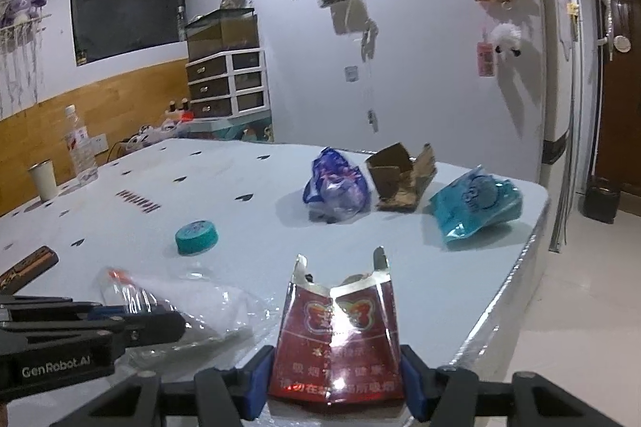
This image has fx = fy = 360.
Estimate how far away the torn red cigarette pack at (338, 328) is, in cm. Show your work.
Physical size: about 4.5 cm
Opposite edges: (278, 334), (396, 324)
Size in pixels = sqrt((396 - 278)^2 + (334 - 324)^2) = 118 px
Depth = focal length * physical size / size in pixels = 360 * 4.5 / 118 = 13.7 cm
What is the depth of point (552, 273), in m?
1.465
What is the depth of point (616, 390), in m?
0.870
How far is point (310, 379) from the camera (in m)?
0.119
